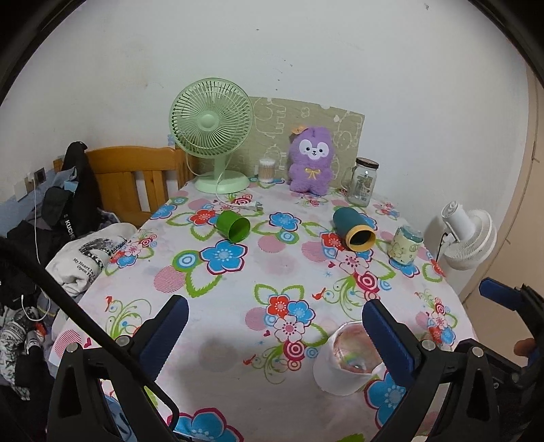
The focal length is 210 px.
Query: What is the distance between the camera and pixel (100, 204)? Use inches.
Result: 29.6 inches, roughly.
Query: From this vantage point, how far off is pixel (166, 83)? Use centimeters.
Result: Roughly 52.4 centimeters.
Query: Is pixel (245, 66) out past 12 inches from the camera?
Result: yes
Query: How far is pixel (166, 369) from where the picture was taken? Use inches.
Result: Around 7.3 inches.
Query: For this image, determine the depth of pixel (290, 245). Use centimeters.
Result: That's 41.2 centimeters.
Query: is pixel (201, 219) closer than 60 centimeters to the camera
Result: yes
